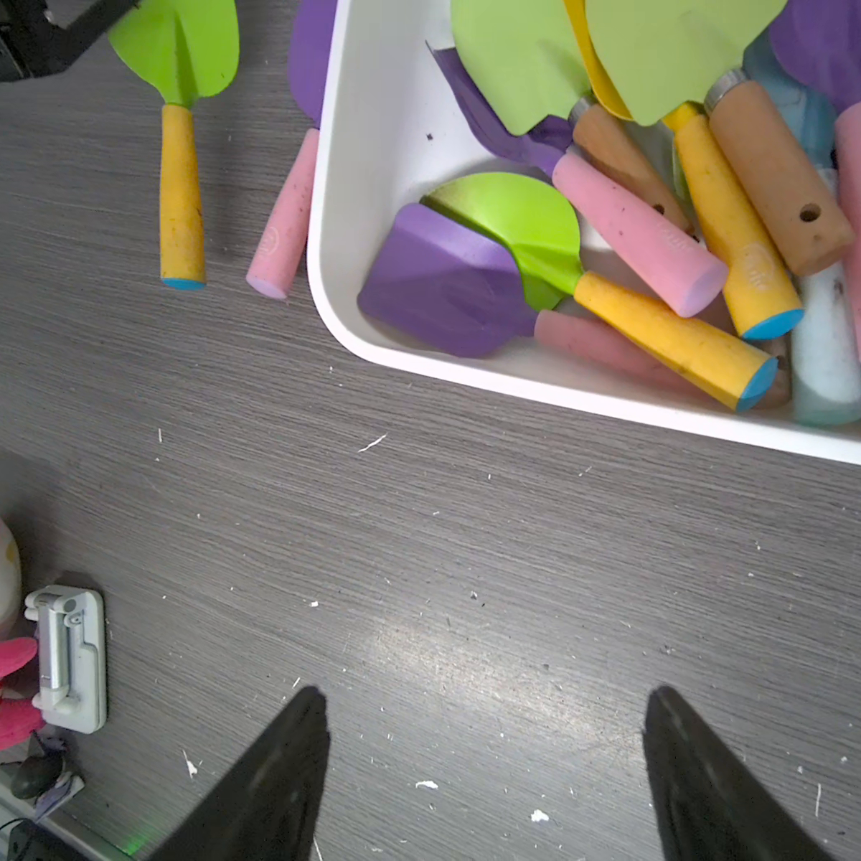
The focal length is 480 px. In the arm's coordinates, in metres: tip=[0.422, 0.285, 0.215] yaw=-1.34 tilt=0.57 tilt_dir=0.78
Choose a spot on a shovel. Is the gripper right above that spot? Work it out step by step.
Shovel: pixel (172, 40)
Where the gripper would land: (602, 532)
Gap right in the image ≈ -0.246 m
Gap up in the image ≈ 0.272 m
Image right, in the arm's axes = (cos(yaw), sin(yaw)) = (cos(-1.34), sin(-1.34)) = (0.229, -0.973)
Image up, in the arm's axes = (-sin(yaw), cos(yaw)) = (0.973, 0.229)
Move = gap right × image right + gap up × image up = -0.246 × (0.229, -0.973) + 0.272 × (0.973, 0.229) = (0.208, 0.302) m
Goal = tip + move = (0.422, 0.285) + (0.208, 0.302) = (0.630, 0.587) m
Length of the move = √(0.208² + 0.302²) = 0.367 m
Lined up (within 0.02 m)? 0.367 ≥ 0.02, so no
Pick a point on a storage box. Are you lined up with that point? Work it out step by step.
Storage box: pixel (397, 145)
Where the gripper would land: (602, 532)
Gap right in the image ≈ -0.108 m
Gap up in the image ≈ 0.202 m
Image right, in the arm's axes = (cos(yaw), sin(yaw)) = (cos(-1.34), sin(-1.34)) = (0.229, -0.973)
Image up, in the arm's axes = (-sin(yaw), cos(yaw)) = (0.973, 0.229)
Move = gap right × image right + gap up × image up = -0.108 × (0.229, -0.973) + 0.202 × (0.973, 0.229) = (0.172, 0.151) m
Goal = tip + move = (0.422, 0.285) + (0.172, 0.151) = (0.594, 0.436) m
Length of the move = √(0.172² + 0.151²) = 0.229 m
Lined up (within 0.02 m)? 0.229 ≥ 0.02, so no
